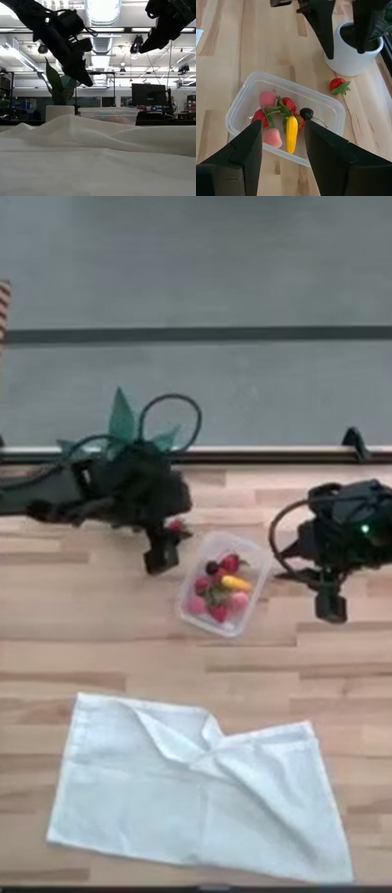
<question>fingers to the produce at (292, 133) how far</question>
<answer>0.177 m.</answer>
